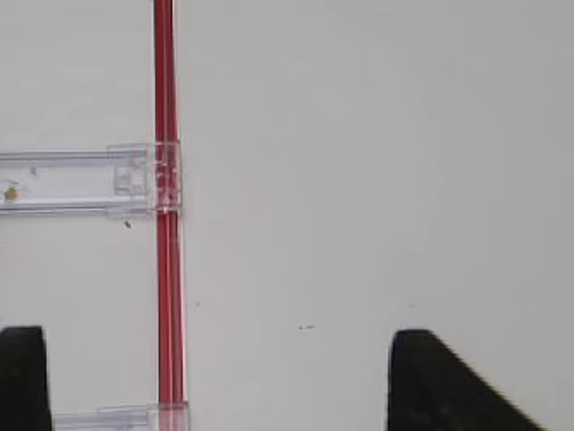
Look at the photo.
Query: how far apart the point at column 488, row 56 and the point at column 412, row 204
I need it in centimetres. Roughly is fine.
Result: 11 cm.
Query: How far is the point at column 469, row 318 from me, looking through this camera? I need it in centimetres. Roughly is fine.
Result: 38 cm.
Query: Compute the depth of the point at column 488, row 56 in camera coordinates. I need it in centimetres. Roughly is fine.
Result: 47 cm.
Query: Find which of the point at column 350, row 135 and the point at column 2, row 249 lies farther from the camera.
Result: The point at column 350, row 135.
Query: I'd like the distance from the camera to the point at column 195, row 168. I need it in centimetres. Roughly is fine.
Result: 41 cm.
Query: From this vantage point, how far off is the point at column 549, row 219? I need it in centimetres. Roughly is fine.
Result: 41 cm.
